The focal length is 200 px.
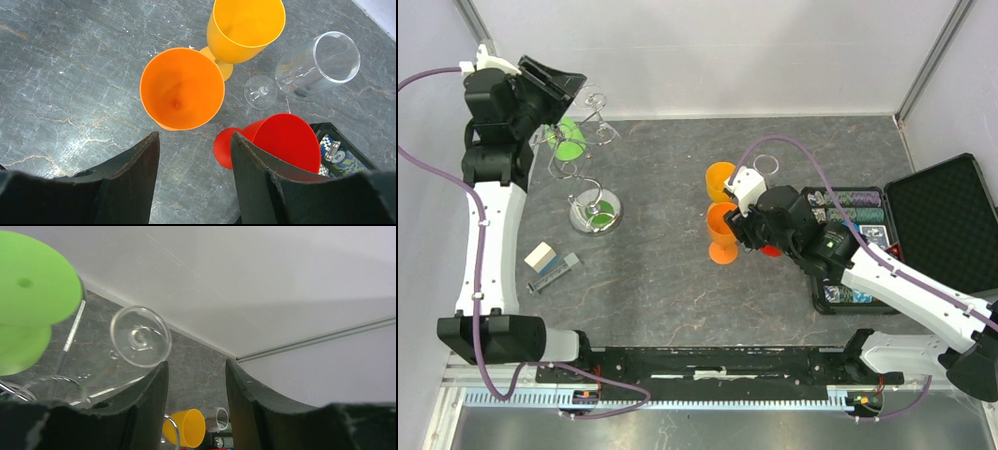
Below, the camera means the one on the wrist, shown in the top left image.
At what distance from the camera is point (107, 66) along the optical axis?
349 millimetres

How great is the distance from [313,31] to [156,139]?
17.57 inches

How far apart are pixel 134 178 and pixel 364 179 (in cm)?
8.0

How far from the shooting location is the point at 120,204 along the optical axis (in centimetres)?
7.2

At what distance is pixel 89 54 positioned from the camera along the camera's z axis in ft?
1.135

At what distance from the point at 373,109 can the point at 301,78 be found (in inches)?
12.69

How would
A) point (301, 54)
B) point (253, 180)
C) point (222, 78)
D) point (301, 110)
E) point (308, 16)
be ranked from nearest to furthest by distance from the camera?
point (253, 180)
point (222, 78)
point (301, 54)
point (301, 110)
point (308, 16)

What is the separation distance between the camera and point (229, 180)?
0.359 meters

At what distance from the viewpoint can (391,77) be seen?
1.471 ft

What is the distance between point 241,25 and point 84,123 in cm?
29.0

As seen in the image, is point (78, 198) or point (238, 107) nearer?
point (78, 198)

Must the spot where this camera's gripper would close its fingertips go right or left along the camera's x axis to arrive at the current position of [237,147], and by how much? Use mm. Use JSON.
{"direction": "right", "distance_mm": 26}

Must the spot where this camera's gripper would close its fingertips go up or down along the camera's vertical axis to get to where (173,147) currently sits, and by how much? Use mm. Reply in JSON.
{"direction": "down", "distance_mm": 45}

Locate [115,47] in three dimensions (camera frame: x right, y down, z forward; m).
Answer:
(-0.144, -0.114, 0.354)

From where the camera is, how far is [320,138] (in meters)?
0.342

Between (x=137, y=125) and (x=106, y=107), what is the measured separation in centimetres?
5.8

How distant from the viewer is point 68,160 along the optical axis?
320mm

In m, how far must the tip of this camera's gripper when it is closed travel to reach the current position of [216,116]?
0.224

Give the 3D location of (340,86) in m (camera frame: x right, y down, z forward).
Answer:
(0.304, -0.055, 0.423)

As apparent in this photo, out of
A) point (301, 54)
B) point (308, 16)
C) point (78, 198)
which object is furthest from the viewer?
point (308, 16)

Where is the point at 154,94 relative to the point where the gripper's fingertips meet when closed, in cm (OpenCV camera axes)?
(-4.8, -3.7, 8.5)

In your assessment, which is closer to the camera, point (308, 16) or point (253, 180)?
point (253, 180)

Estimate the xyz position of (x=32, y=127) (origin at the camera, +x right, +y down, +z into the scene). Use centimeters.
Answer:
(-26.2, 2.4, 31.7)

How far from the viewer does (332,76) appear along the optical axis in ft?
0.789

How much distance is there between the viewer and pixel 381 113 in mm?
432

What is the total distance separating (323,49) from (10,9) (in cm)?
47.8

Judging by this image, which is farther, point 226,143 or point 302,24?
point 302,24
